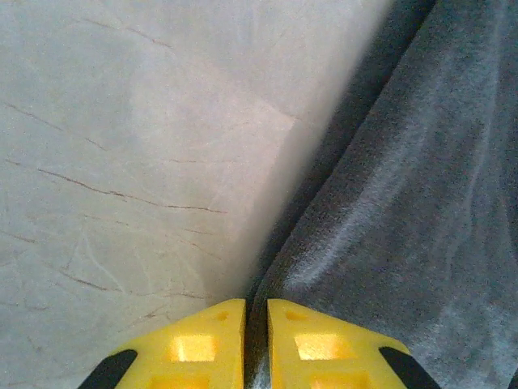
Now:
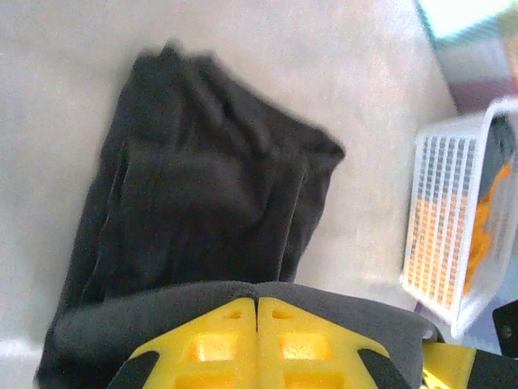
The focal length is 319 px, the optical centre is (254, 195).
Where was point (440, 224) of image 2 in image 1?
out of view
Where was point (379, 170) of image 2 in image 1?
out of view
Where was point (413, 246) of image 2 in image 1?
out of view
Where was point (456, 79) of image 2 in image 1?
out of view
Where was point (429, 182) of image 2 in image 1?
out of view
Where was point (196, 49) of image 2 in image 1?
out of view
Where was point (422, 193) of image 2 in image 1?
out of view
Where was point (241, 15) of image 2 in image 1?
out of view
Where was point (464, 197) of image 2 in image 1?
out of view
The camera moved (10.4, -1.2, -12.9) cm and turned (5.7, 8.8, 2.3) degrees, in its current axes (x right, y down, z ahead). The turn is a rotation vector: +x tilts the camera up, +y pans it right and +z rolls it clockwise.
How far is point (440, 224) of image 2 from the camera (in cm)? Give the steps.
Same point in image 1: out of view, so can't triangulate
Estimated depth ~ 46.5 cm
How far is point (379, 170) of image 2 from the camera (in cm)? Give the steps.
Same point in image 1: out of view, so can't triangulate
Estimated depth ~ 44.6 cm
